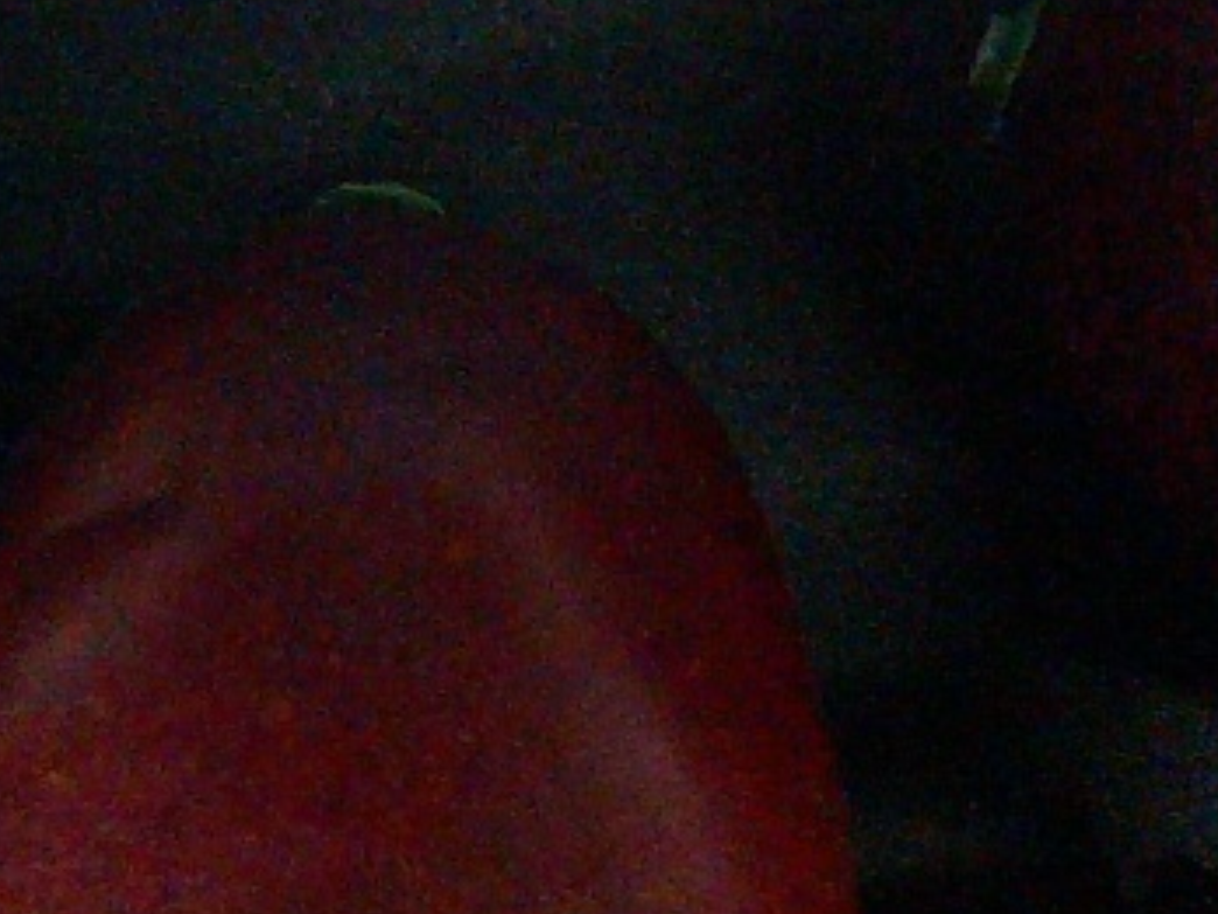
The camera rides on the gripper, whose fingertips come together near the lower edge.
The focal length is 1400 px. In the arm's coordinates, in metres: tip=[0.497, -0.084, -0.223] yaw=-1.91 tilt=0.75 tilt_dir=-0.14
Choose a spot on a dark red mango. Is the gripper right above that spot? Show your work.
Dark red mango: at (320, 849)
Going straight down, the gripper lands at: (531, 896)
Gap right in the image ≈ -0.005 m
Gap up in the image ≈ 0.001 m
Image right, in the arm's axes = (cos(yaw), sin(yaw)) = (cos(-1.91), sin(-1.91)) = (-0.333, -0.943)
Image up, in the arm's axes = (-sin(yaw), cos(yaw)) = (0.943, -0.333)
Move = gap right × image right + gap up × image up = -0.005 × (-0.333, -0.943) + 0.001 × (0.943, -0.333) = (0.003, 0.004) m
New position = tip + move = (0.497, -0.084) + (0.003, 0.004) = (0.500, -0.080) m
Length of the move = √(0.003² + 0.004²) = 0.005 m
Lined up (within 0.02 m)? 0.005 < 0.02, so yes
